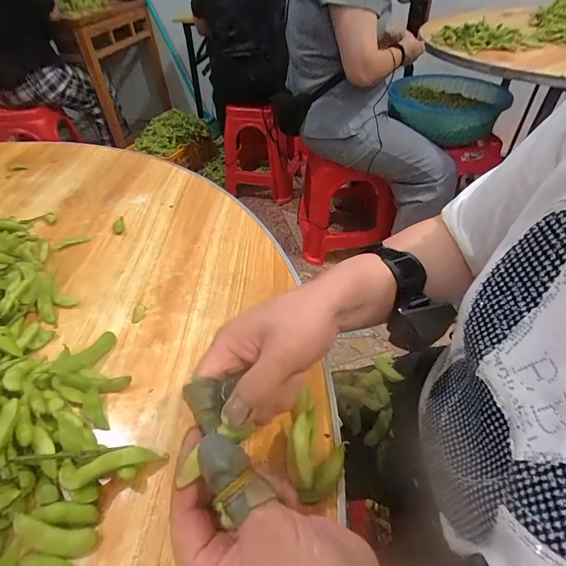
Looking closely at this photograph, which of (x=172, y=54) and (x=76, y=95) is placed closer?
(x=76, y=95)

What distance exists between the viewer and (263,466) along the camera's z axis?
262mm

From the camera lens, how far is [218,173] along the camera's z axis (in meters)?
1.88

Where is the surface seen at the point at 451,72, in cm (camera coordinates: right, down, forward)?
(56.7, -70.8, 117.4)

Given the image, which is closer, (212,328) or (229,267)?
(212,328)

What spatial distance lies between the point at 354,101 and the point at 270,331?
1053 mm

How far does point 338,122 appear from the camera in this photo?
1.09 m

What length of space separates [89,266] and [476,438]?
43.4 centimetres

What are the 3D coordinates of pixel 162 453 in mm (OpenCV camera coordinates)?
(-93, 132, 269)

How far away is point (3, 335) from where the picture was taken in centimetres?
32.8

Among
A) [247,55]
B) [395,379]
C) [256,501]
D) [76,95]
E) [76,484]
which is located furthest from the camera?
[247,55]

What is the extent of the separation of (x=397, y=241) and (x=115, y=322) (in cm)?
30.4

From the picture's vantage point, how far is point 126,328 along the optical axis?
1.172 ft

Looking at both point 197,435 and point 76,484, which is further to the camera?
point 76,484

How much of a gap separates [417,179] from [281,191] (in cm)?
81.3

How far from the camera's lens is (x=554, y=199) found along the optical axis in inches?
9.07

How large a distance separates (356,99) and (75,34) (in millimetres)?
1196

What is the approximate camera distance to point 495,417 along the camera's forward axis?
230 millimetres

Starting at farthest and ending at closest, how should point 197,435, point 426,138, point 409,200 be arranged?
point 409,200 > point 426,138 > point 197,435

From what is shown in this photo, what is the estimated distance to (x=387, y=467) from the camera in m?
0.41

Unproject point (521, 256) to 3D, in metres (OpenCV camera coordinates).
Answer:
(0.161, -0.018, 0.236)

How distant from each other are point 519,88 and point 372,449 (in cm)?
164.8

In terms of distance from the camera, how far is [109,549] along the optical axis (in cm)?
22.8
